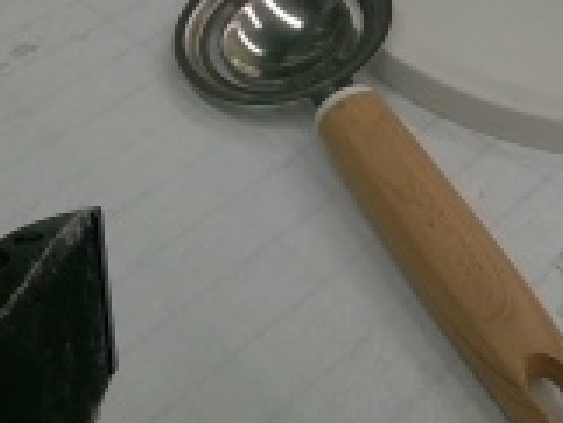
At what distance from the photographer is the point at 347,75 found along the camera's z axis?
23.2 centimetres

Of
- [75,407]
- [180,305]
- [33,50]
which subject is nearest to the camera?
[75,407]

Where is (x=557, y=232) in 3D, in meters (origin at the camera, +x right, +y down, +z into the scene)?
(0.076, 0.006, 0.207)

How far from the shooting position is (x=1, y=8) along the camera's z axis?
28.8cm

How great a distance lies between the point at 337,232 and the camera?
21.1 cm

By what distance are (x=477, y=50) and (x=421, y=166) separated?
6.3 cm

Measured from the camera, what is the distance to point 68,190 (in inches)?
8.92

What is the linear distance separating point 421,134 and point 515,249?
0.163 ft

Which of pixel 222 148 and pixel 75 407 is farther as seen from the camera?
pixel 222 148

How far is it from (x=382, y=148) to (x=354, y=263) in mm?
32

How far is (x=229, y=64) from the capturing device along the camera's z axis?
24.8 cm

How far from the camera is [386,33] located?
0.24 m

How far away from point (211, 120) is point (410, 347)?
0.10 metres

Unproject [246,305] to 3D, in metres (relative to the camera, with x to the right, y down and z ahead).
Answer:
(-0.009, 0.025, 0.197)

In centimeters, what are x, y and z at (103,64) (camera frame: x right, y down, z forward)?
(-6.1, -5.0, 26.4)

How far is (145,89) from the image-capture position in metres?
0.26

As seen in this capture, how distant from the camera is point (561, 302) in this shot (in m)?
0.19

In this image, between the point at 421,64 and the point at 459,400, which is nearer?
the point at 459,400

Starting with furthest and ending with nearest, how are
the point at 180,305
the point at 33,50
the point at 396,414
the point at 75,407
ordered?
1. the point at 33,50
2. the point at 180,305
3. the point at 396,414
4. the point at 75,407

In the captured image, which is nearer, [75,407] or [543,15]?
[75,407]

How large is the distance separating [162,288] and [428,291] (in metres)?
0.07

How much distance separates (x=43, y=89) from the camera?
25.8cm
